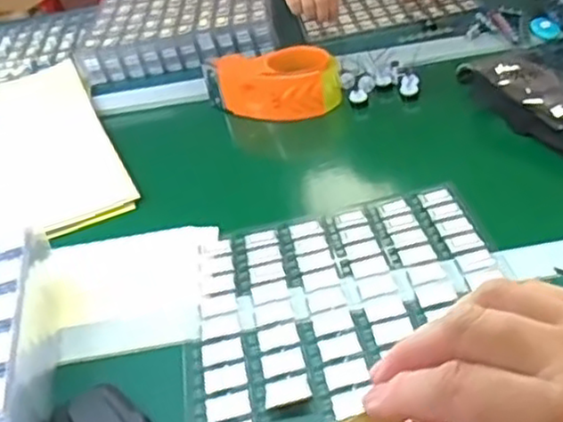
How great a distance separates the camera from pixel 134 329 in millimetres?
592

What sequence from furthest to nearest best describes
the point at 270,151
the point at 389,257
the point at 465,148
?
1. the point at 270,151
2. the point at 465,148
3. the point at 389,257

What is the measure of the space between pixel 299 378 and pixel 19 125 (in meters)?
0.554

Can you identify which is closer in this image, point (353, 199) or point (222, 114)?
point (353, 199)

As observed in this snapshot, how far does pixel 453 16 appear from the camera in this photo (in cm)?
95.0

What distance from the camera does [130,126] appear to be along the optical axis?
2.899 ft

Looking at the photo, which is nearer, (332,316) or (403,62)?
(332,316)

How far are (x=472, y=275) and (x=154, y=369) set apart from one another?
0.839 feet

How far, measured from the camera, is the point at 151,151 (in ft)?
2.873

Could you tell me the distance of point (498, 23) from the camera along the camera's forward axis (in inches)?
35.90

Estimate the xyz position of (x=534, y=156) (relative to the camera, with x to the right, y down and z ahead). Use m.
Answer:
(0.263, -0.056, 0.707)

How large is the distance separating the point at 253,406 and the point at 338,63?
19.69 inches

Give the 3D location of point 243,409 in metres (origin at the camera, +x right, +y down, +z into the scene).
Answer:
(-0.025, 0.137, 0.506)

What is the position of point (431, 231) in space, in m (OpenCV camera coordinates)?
(0.134, 0.018, 0.619)

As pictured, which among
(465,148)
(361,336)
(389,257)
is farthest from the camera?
(465,148)

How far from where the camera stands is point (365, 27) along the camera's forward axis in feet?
3.309

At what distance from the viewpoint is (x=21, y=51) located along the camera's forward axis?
3.747 feet

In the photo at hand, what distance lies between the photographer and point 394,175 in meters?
0.817

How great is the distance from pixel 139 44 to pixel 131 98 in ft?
0.311

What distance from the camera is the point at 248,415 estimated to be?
502 mm

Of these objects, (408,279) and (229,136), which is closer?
(408,279)

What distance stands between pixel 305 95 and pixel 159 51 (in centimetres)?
25.6

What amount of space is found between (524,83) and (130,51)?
0.524 meters
